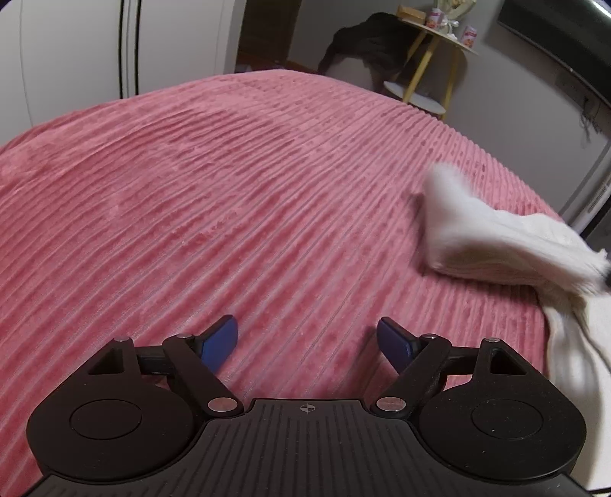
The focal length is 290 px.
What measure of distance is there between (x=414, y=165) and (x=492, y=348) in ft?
0.840

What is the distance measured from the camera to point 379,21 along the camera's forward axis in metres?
1.281

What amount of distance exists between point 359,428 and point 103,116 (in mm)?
379

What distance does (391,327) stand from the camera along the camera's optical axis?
12.6 centimetres

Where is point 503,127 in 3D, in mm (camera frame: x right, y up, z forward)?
(1173, 739, 1280)

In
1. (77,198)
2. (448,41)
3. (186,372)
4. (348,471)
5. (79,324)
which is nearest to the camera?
(348,471)

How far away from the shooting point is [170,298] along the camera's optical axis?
0.489 ft

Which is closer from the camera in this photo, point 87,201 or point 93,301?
point 93,301

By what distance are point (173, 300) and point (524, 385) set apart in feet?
0.546

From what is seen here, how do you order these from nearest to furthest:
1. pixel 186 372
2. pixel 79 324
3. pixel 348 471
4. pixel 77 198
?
pixel 348 471, pixel 186 372, pixel 79 324, pixel 77 198

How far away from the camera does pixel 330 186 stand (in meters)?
0.238

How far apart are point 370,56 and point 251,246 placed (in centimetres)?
162.0

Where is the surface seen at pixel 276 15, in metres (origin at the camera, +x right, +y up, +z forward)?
(-0.268, 2.114, 1.900)

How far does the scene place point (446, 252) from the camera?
19.6 cm

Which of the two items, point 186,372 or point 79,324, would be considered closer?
point 186,372

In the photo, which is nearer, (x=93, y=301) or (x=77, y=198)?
(x=93, y=301)

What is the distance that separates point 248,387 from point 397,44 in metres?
1.794

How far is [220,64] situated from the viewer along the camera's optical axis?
107.4cm

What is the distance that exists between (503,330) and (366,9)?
7.158 feet

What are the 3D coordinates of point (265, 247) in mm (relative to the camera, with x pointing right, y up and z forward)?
(-27, 3, 188)

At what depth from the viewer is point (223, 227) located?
0.621 feet

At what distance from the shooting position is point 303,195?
223 millimetres

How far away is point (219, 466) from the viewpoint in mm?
41
